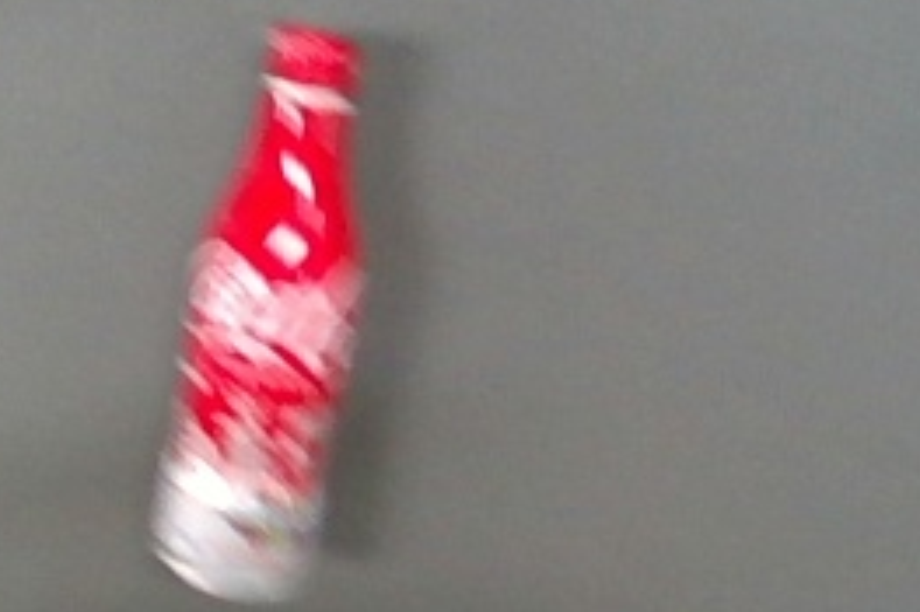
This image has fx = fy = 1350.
> What's the camera's distance to the red cap? Answer in centimetres.
42.3 centimetres
> What's the camera's distance to the bottle? Answer in centimetres.
42.6 centimetres
> Determine whether the bottle is narrower than 10 centimetres. Write 1 for yes and 0 for no.
1
> What is the length of the bottle at its widest or tallest, whichever is longer? Answer in centimetres.
18.9 centimetres
